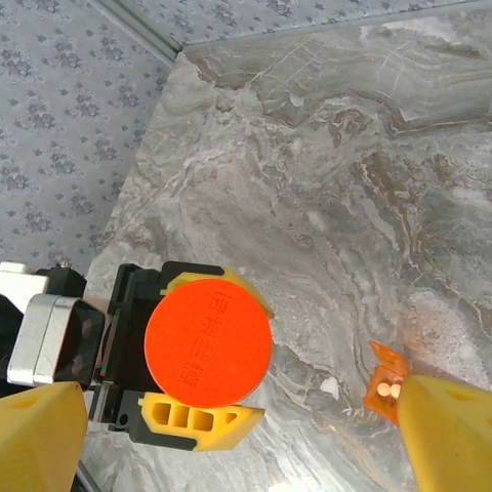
Which way should a wrist camera swing, right or left, to re-center its view from the white fleck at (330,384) to the orange round cap at (207,335)?
A. right B. left

B.

For an observer way out past the white fleck and the orange round cap at (207,335), facing the camera, which would be the foreground object, the white fleck or the orange round cap at (207,335)?
A. the white fleck B. the orange round cap

A.

Which way does the white fleck travel if it's shoved inward, toward the photo's middle, left or right?
A. right B. left

B.

